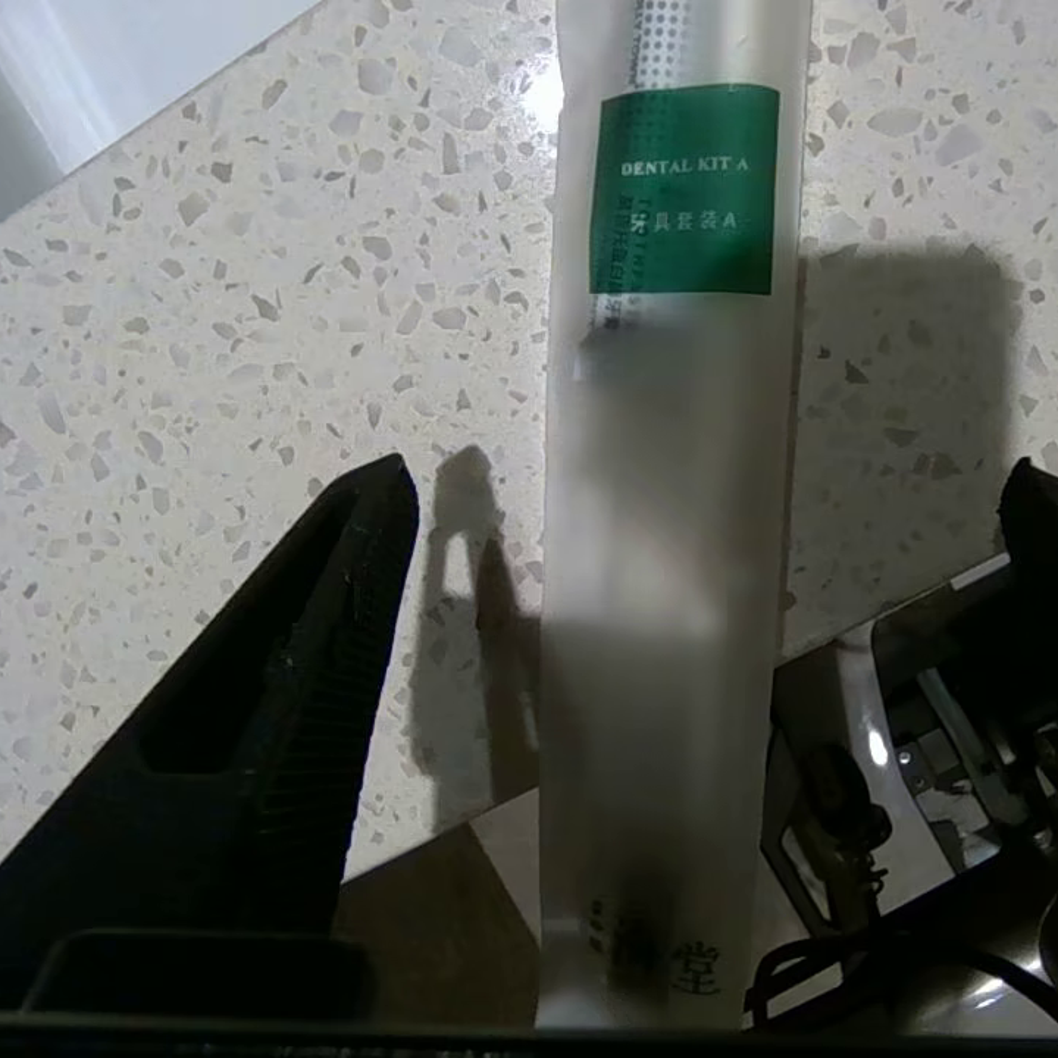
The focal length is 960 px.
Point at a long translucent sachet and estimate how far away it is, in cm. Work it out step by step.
Pixel: (673, 443)
Endpoints: (545, 508), (787, 516)
Apparent span = √((787 - 545)² + (516 - 508)²) = 242 px
True span ≈ 3.7 cm
Distance from the camera = focal length × true span / apparent span = 960 × 3.7 / 242 = 14.7 cm
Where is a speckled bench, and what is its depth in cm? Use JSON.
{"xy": [59, 443], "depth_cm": 16.4}
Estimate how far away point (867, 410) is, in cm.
14.9
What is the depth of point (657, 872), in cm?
9.5
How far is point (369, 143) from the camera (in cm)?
15.2
